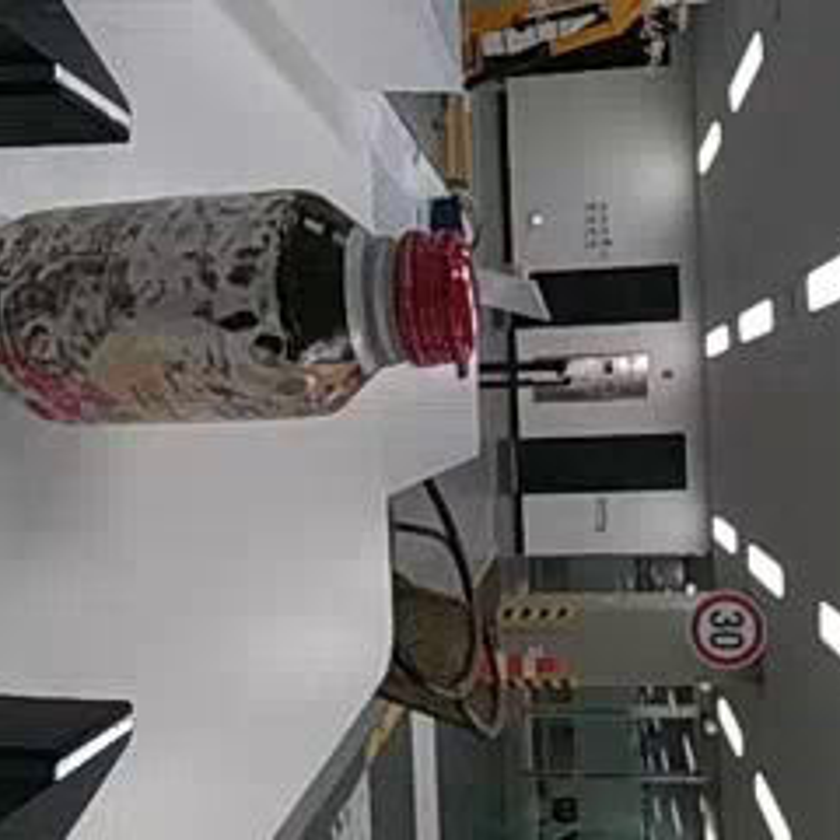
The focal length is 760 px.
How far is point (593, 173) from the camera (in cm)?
801.3
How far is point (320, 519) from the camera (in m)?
0.48
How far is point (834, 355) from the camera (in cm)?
491.5
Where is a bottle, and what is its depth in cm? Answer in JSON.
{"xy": [222, 306], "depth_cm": 19.2}
